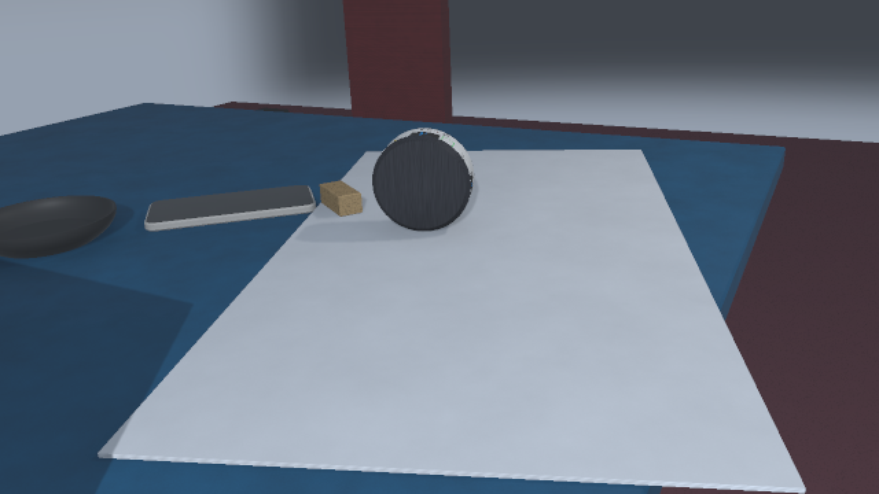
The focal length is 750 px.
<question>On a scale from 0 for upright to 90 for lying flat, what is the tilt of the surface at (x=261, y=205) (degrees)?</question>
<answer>88 deg</answer>
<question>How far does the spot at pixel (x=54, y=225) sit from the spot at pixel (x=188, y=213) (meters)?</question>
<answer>0.122m</answer>
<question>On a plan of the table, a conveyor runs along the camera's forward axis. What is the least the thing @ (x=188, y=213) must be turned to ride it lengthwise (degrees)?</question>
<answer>76 deg</answer>
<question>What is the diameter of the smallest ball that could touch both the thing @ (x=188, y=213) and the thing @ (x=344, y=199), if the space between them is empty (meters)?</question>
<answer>0.006m</answer>
